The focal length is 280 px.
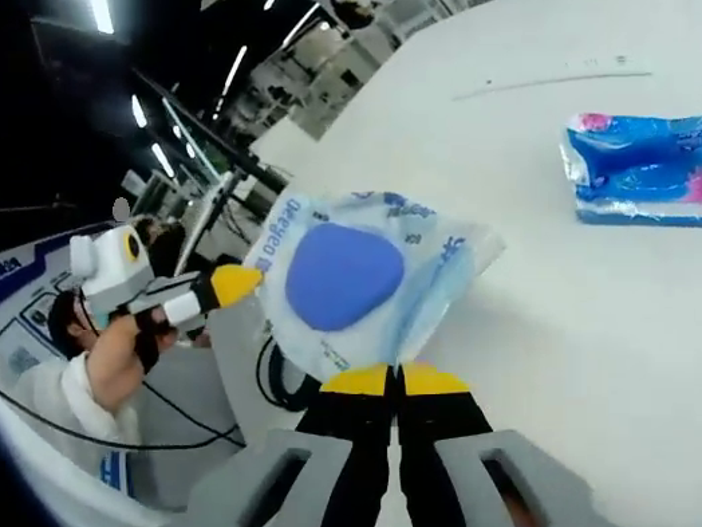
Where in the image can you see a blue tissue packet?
(647,170)

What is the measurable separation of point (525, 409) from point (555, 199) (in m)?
0.155

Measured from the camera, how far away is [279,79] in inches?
161.48

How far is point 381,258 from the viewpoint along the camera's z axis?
0.163 metres

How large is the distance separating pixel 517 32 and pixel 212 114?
543.9 centimetres

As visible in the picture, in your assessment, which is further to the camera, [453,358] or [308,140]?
[308,140]

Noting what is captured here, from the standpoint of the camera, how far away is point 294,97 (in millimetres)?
4277

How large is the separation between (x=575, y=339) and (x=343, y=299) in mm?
143

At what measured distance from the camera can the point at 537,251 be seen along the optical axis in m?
0.168

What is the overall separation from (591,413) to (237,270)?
282 mm

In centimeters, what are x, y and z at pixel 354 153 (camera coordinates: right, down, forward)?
(0.3, -20.1, 49.3)

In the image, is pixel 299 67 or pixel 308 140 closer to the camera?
pixel 308 140

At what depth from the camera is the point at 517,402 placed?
13.4 centimetres

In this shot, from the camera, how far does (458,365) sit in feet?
0.580

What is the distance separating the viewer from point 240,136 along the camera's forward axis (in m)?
4.591

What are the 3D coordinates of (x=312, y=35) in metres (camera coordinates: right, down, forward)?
(-0.769, -3.647, 3.491)

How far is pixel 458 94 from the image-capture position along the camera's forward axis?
0.344m

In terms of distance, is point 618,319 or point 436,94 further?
point 436,94
